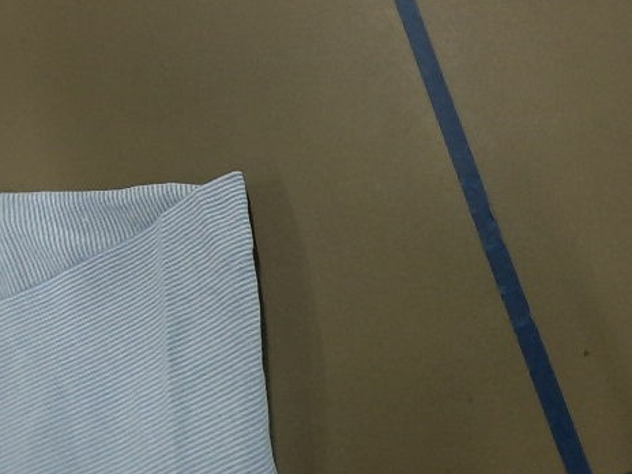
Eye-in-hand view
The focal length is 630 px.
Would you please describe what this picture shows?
A piece of light fabric with fine blue and white stripes lies on a brown surface, with a blue strip running diagonally to its right.
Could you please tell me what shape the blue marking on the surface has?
It is a long, narrow, straight strip.
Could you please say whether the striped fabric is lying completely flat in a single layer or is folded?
The striped fabric is folded, with one layer overlapping another.
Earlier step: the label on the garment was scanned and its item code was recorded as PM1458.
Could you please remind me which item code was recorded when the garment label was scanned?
The recorded item code was PM1458.
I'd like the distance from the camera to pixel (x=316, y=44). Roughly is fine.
around 34 cm
